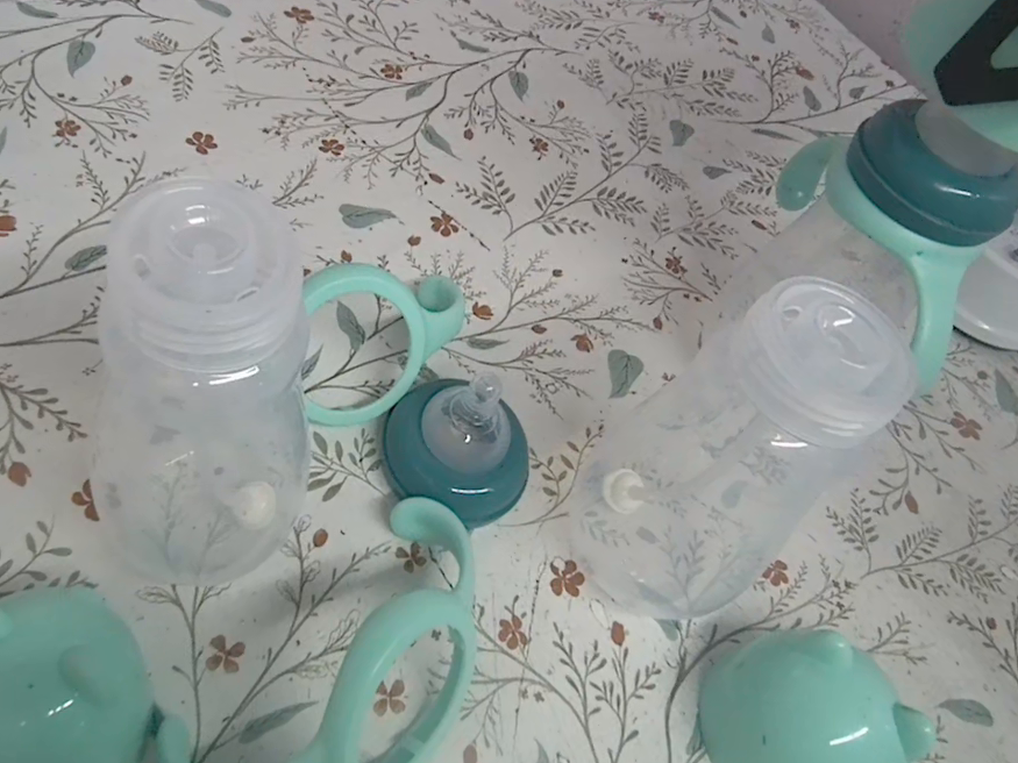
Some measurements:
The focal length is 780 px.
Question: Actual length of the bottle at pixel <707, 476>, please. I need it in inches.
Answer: ~5.6 in.

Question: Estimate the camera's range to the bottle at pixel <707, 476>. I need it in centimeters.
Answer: ~27.2 cm.

